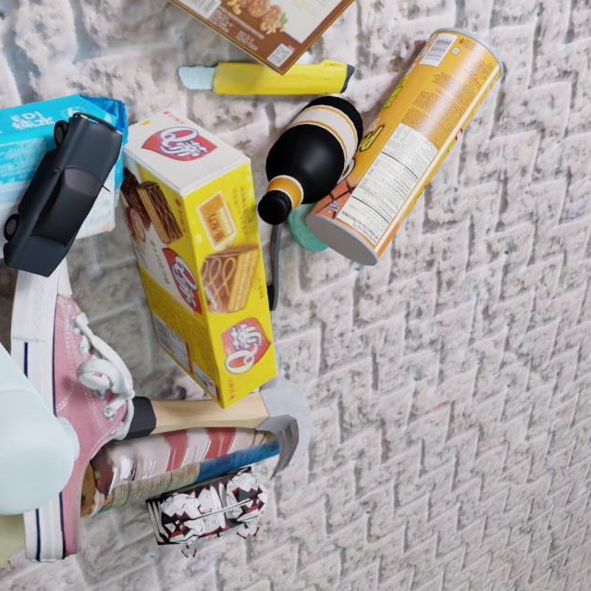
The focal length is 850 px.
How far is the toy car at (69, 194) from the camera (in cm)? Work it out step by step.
Edges: (99, 118), (20, 270)
Actual size across the line of sight ~ 11.1 cm
Size in pixels = sqrt((99 - 20)**2 + (270 - 118)**2) = 171 px
Distance from the camera = focal length * actual size / size in pixels = 850 * 11.1 / 171 = 55.2 cm
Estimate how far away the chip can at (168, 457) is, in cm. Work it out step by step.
Edges: (80, 509), (279, 441)
Actual size across the line of sight ~ 20.3 cm
Size in pixels = sqrt((279 - 80)**2 + (509 - 441)**2) = 210 px
Distance from the camera = focal length * actual size / size in pixels = 850 * 20.3 / 210 = 82.2 cm
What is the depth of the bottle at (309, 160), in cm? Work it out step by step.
Edges: (351, 104), (262, 220)
Actual size across the line of sight ~ 11.6 cm
Size in pixels = sqrt((351 - 262)**2 + (220 - 104)**2) = 146 px
Distance from the camera = focal length * actual size / size in pixels = 850 * 11.6 / 146 = 67.5 cm
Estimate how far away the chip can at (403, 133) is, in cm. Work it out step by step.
Edges: (475, 38), (334, 250)
Actual size across the line of sight ~ 23.0 cm
Size in pixels = sqrt((475 - 334)**2 + (250 - 38)**2) = 255 px
Distance from the camera = focal length * actual size / size in pixels = 850 * 23.0 / 255 = 76.7 cm
